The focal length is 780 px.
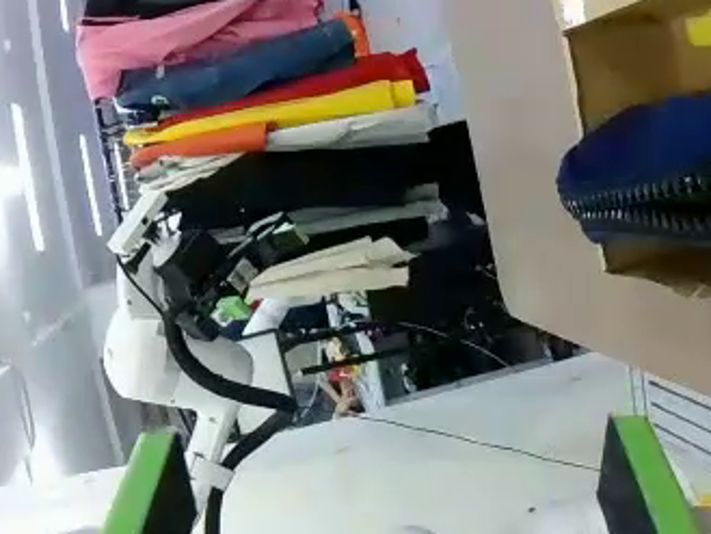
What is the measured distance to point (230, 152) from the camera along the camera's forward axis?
76.08 inches

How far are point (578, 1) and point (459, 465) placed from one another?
1.529m

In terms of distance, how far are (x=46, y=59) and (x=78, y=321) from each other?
210.1 centimetres

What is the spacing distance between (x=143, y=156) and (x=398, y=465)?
993 mm

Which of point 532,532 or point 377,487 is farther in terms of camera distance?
point 377,487

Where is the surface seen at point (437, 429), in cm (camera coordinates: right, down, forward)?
(21.1, 42.2, 200.3)

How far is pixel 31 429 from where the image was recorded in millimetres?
4133

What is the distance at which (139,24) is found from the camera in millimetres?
1986

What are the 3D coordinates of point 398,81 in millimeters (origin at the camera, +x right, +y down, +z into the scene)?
(107, -466, 1931)

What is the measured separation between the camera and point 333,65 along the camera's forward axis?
196.7 centimetres

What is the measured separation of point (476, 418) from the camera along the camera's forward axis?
202.8cm

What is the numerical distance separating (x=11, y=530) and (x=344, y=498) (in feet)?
2.751

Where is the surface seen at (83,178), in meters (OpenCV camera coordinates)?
(-2.223, -0.700, 6.110)

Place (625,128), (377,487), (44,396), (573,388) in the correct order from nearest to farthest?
(625,128) → (377,487) → (573,388) → (44,396)

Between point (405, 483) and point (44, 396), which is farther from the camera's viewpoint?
point (44, 396)

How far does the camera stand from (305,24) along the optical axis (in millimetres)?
2044

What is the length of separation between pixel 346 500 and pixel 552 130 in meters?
1.288

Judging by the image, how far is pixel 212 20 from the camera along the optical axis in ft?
6.544

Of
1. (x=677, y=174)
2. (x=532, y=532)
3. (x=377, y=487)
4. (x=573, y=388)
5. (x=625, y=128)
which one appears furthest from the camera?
(x=573, y=388)

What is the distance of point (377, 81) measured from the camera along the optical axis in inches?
75.91

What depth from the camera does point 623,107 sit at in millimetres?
543

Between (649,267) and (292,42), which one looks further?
(292,42)

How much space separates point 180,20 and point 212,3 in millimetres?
106
